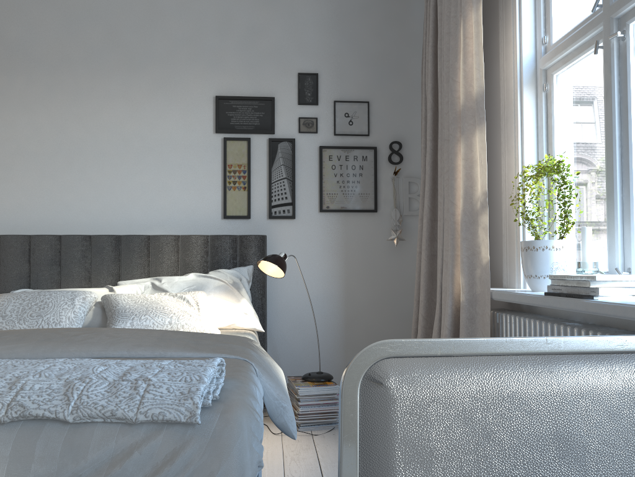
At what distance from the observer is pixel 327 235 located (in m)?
3.45

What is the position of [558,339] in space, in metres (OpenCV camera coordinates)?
(0.21, 0.08, 0.47)

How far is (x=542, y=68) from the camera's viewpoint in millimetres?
2501

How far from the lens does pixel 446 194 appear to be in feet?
9.16

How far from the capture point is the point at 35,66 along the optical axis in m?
3.33

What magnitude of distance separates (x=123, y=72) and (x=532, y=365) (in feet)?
11.3

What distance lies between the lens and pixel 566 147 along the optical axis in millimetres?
2388

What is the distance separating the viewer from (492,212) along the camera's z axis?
2.87 meters

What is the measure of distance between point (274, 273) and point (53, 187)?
4.96ft

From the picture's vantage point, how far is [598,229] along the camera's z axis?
216cm

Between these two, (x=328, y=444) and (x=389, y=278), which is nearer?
(x=328, y=444)

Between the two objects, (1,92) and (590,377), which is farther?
(1,92)

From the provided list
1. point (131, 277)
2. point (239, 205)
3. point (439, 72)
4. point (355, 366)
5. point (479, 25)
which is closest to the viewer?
point (355, 366)

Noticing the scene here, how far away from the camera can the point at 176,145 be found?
11.1 ft

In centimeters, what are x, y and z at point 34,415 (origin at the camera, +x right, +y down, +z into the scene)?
(-61, 36, 119)

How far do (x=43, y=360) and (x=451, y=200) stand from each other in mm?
1870

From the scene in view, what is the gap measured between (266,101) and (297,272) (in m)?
1.08

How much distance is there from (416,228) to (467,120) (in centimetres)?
106

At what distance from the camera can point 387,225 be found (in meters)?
3.49

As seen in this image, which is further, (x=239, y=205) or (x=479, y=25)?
(x=239, y=205)

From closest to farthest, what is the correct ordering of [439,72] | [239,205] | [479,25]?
1. [479,25]
2. [439,72]
3. [239,205]

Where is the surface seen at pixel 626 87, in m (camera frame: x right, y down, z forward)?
(1.10, -0.57, 1.95)

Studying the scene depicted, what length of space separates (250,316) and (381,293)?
3.07 feet
